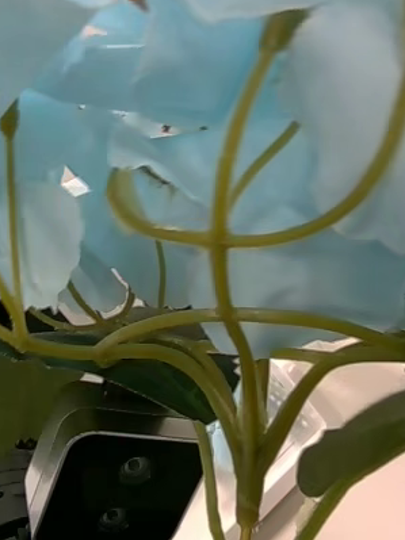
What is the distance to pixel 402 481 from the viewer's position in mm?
494

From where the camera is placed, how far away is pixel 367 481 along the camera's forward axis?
0.525 metres

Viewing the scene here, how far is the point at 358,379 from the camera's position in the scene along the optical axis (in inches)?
26.25

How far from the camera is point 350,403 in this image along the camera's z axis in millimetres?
641
